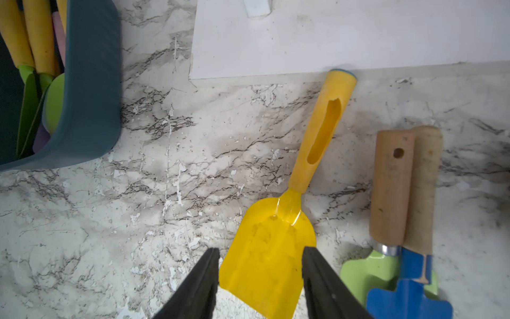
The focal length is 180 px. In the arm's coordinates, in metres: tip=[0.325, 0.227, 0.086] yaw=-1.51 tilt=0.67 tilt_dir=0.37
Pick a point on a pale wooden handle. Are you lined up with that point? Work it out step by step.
Pale wooden handle: pixel (395, 142)
Where the gripper would land if lowered vertically: (274, 232)
Gap right in the image: about 0.089 m
Gap up in the image: about 0.067 m
Image right, in the arm's axes = (cos(yaw), sin(yaw)) = (cos(-1.51), sin(-1.51)) = (0.061, -0.998)
Image up, in the arm's axes = (-sin(yaw), cos(yaw)) = (0.998, 0.061)
Move = gap right * image right + gap up * image up = 0.089 * (0.061, -0.998) + 0.067 * (0.998, 0.061) = (0.072, -0.085) m
New position = tip + move = (0.325, 0.227) + (0.072, -0.085) = (0.397, 0.142) m
Distance to move = sqrt(0.072^2 + (-0.085)^2) = 0.111 m
Lined up (within 0.02 m)? 0.111 >= 0.02, so no
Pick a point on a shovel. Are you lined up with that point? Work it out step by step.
Shovel: pixel (261, 266)
Where the gripper would land if lowered vertically: (274, 232)
Gap right in the image: about -0.009 m
Gap up in the image: about -0.022 m
Image right, in the arm's axes = (cos(yaw), sin(yaw)) = (cos(-1.51), sin(-1.51)) = (0.061, -0.998)
Image up, in the arm's axes = (-sin(yaw), cos(yaw)) = (0.998, 0.061)
Move = gap right * image right + gap up * image up = -0.009 * (0.061, -0.998) + (-0.022) * (0.998, 0.061) = (-0.023, 0.008) m
New position = tip + move = (0.325, 0.227) + (-0.023, 0.008) = (0.302, 0.235) m
Distance to move = sqrt((-0.023)^2 + 0.008^2) = 0.024 m
Lined up (within 0.02 m)? 0.024 >= 0.02, so no
